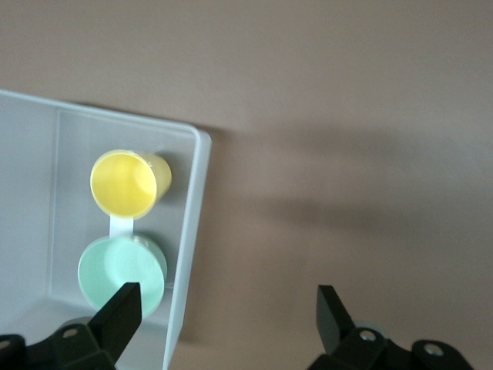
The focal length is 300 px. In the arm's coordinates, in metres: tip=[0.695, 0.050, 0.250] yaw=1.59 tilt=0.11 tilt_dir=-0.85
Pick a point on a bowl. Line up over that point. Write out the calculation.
Bowl: pixel (122, 270)
Spot straight below the gripper: (256, 205)
Error right in the image ≈ -0.197 m
Error up in the image ≈ -0.096 m
Image right, in the arm's axes = (cos(yaw), sin(yaw)) = (cos(1.59), sin(1.59)) = (-0.019, 1.000)
Image up, in the arm's axes = (-sin(yaw), cos(yaw)) = (-1.000, -0.019)
Move = error right × image right + error up × image up = -0.197 × (-0.019, 1.000) + (-0.096) × (-1.000, -0.019) = (0.100, -0.195) m
New position = tip + move = (0.695, 0.050) + (0.100, -0.195) = (0.795, -0.145) m
Length of the move = √(0.100² + (-0.195)²) = 0.219 m
Lined up already (within 0.02 m)? 0.219 ≥ 0.02, so no
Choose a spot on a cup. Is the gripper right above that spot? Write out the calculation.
Cup: pixel (123, 182)
Spot straight below the gripper: (256, 205)
Error right in the image ≈ -0.166 m
Error up in the image ≈ 0.039 m
Image right, in the arm's axes = (cos(yaw), sin(yaw)) = (cos(1.59), sin(1.59)) = (-0.019, 1.000)
Image up, in the arm's axes = (-sin(yaw), cos(yaw)) = (-1.000, -0.019)
Move = error right × image right + error up × image up = -0.166 × (-0.019, 1.000) + 0.039 × (-1.000, -0.019) = (-0.036, -0.167) m
New position = tip + move = (0.695, 0.050) + (-0.036, -0.167) = (0.659, -0.117) m
Length of the move = √((-0.036)² + (-0.167)²) = 0.171 m
Lined up (within 0.02 m)? 0.171 ≥ 0.02, so no
